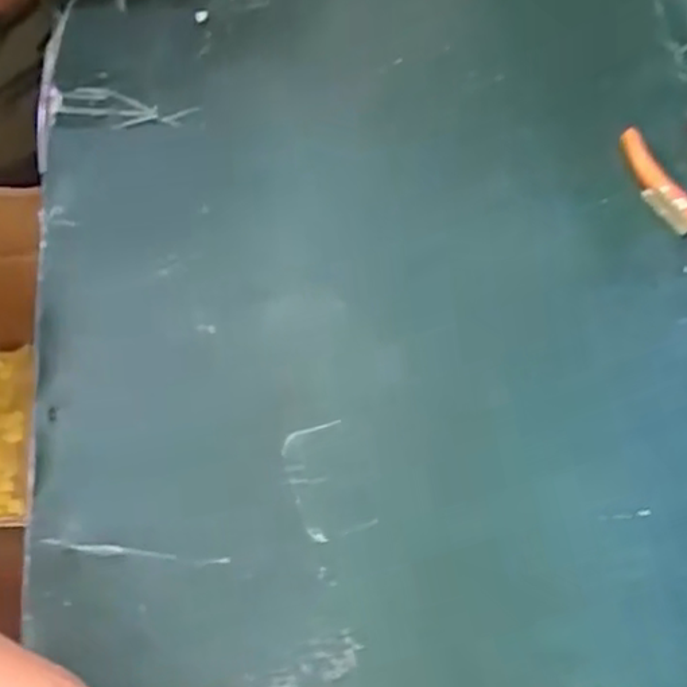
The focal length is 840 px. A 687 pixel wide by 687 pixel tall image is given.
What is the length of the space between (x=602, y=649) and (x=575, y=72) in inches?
12.44

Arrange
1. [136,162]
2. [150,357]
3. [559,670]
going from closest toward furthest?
[559,670], [150,357], [136,162]

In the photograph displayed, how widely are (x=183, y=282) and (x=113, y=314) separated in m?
0.039

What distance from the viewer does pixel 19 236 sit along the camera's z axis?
0.763 metres

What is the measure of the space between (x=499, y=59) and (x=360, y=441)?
0.780 feet

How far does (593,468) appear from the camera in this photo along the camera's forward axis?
0.400m

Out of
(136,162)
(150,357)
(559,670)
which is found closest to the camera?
(559,670)

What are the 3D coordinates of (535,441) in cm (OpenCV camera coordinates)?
(9.1, 4.7, 40.2)

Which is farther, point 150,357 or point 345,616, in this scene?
point 150,357

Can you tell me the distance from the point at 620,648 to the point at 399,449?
129 millimetres

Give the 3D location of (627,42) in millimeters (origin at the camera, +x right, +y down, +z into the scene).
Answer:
(162, -171, 508)

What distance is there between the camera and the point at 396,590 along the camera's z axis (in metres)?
0.362

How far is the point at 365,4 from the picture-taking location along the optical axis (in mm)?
516

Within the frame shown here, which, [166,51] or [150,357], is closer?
[150,357]

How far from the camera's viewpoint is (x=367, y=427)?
15.68 inches

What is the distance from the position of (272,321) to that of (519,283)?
0.125m

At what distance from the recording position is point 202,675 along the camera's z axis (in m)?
0.338

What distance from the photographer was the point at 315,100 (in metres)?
0.493

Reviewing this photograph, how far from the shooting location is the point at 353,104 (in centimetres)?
48.9

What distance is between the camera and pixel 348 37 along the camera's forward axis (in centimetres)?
50.9

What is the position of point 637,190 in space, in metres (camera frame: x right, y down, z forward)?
(0.157, -0.081, 0.468)

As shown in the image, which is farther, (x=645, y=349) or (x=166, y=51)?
(x=166, y=51)

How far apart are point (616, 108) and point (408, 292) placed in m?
0.167
